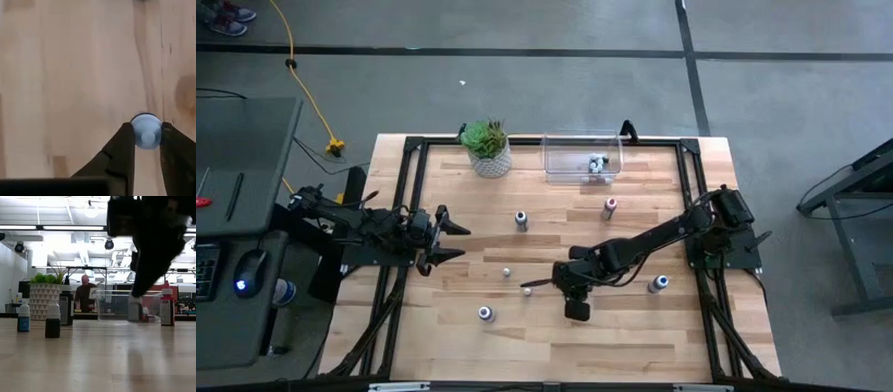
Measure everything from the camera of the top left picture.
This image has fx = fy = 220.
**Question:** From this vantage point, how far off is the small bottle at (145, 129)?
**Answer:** Maybe 10.1cm.

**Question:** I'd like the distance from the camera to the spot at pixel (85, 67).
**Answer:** Approximately 17.6cm.

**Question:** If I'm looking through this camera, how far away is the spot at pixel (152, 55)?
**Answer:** Roughly 16.0cm from the viewpoint.

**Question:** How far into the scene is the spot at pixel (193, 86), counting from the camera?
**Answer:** Depth: 15.0cm.

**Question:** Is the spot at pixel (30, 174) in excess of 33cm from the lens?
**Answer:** No

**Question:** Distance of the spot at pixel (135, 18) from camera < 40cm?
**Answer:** Yes

